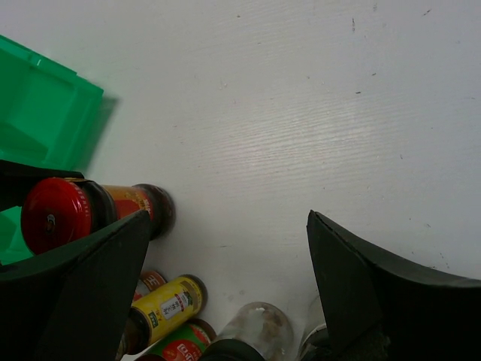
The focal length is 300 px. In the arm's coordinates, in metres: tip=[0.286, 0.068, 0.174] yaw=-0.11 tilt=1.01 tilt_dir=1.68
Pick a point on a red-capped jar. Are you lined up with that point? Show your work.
Red-capped jar: pixel (64, 210)
Spot straight below the gripper: (285, 214)
Gap right in the image ≈ -0.143 m
Gap up in the image ≈ 0.002 m
Image right, in the arm's axes = (cos(yaw), sin(yaw)) = (cos(-0.11), sin(-0.11)) = (0.994, -0.110)
Image up, in the arm's axes = (-sin(yaw), cos(yaw)) = (0.110, 0.994)
Move = gap right · image right + gap up · image up = -0.143 · (0.994, -0.110) + 0.002 · (0.110, 0.994) = (-0.142, 0.018) m
New position = tip + move = (0.286, 0.068) + (-0.142, 0.018) = (0.144, 0.086) m
Length of the move = √((-0.142)² + 0.018²) = 0.143 m
Lined up (within 0.02 m)? 0.143 ≥ 0.02, so no
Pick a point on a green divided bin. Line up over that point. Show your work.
Green divided bin: pixel (49, 105)
Spot straight below the gripper: (285, 214)
Gap right in the image ≈ -0.329 m
Gap up in the image ≈ 0.148 m
Image right, in the arm's axes = (cos(yaw), sin(yaw)) = (cos(-0.11), sin(-0.11)) = (0.994, -0.110)
Image up, in the arm's axes = (-sin(yaw), cos(yaw)) = (0.110, 0.994)
Move = gap right · image right + gap up · image up = -0.329 · (0.994, -0.110) + 0.148 · (0.110, 0.994) = (-0.311, 0.183) m
New position = tip + move = (0.286, 0.068) + (-0.311, 0.183) = (-0.025, 0.251) m
Length of the move = √((-0.311)² + 0.183²) = 0.361 m
Lined up before the move (within 0.02 m)? 0.361 ≥ 0.02, so no
